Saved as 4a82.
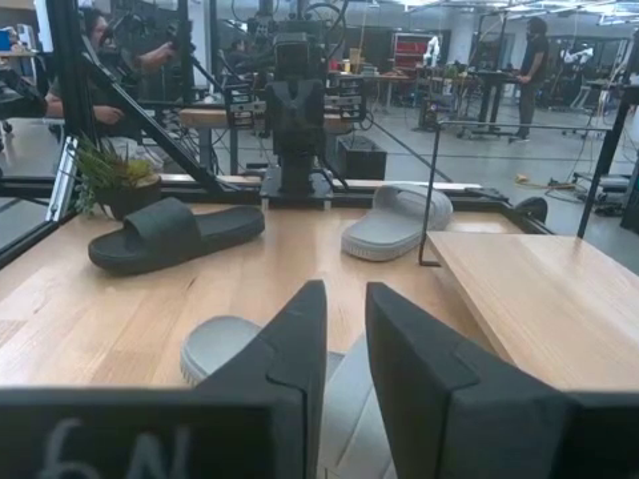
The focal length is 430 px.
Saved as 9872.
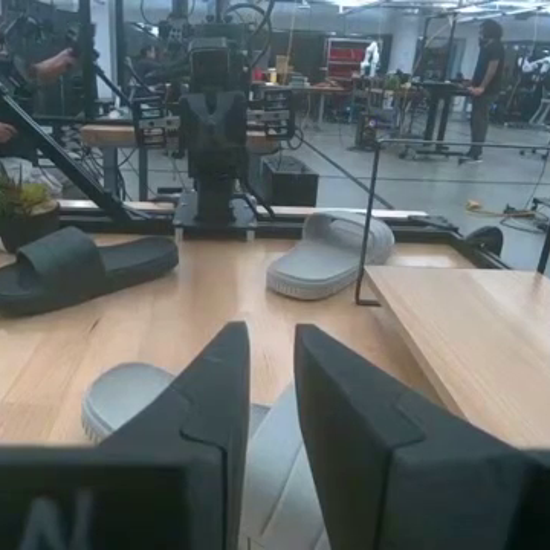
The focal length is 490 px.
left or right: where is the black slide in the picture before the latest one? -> left
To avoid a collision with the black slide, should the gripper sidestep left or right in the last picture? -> right
